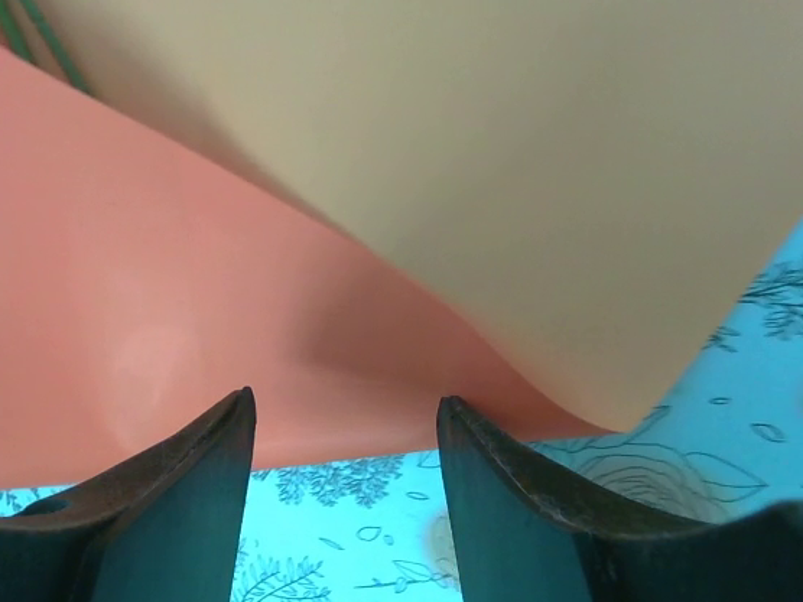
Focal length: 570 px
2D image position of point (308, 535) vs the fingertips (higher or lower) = Lower.
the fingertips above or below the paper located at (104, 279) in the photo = Below.
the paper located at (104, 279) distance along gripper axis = 5.9 centimeters.
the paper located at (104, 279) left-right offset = Left by 8.4 centimeters.
